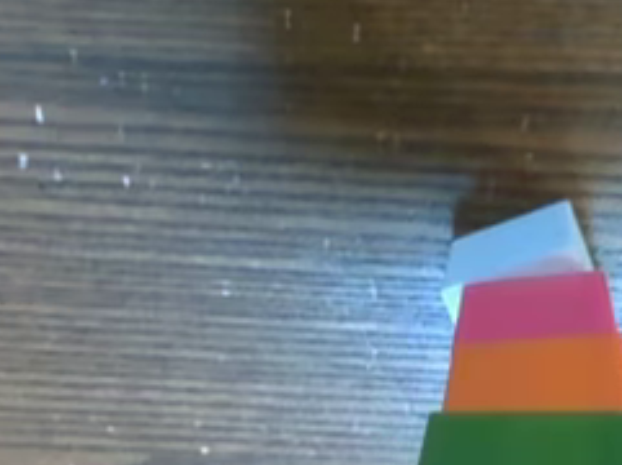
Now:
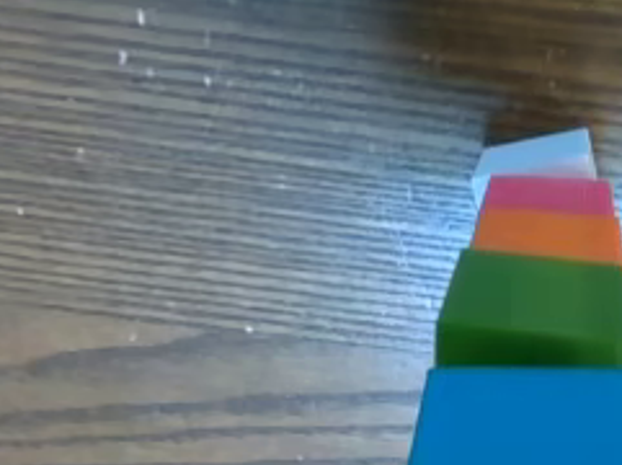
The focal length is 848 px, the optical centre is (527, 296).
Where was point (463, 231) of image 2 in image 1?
[439, 326]
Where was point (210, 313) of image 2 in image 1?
[157, 437]
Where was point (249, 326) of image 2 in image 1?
[203, 447]
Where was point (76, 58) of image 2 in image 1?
out of view
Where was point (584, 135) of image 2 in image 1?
[568, 210]
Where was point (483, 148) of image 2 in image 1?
[456, 233]
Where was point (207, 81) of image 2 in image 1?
[126, 181]
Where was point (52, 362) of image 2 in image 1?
out of view
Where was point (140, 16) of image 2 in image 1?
[38, 113]
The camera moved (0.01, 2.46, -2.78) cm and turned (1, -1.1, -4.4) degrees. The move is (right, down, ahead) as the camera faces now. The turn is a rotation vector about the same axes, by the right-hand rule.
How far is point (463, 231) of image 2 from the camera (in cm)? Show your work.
Match in image 1: (439, 326)
Lens distortion: small
Without the rotation = (439, 326) rotated by (-1, 1.1, 4.4) degrees = (453, 335)
Disparity in y = 335 - 231 = 104 px
Pixels from centre = 335 - 296 = 39 px
Depth = (focal length · move down - pixels from centre · move ahead) / disparity = (848 · 2.46 - 39 · (-2.78)) / 104 = (2086.08 - (-108.42)) / 104 = 2194.5 / 104 = 21.1 cm
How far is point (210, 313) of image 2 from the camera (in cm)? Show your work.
Match in image 1: (157, 437)
Lens distortion: small
Without the rotation = (157, 437) rotated by (-1, 1.1, 4.4) degrees = (165, 423)
Disparity in y = 423 - 313 = 110 px
Pixels from centre = 423 - 296 = 127 px
Depth = (focal length · move down - pixels from centre · move ahead) / disparity = (848 · 2.46 - 127 · (-2.78)) / 110 = (2086.08 - (-353.06)) / 110 = 2439.14 / 110 = 22.2 cm
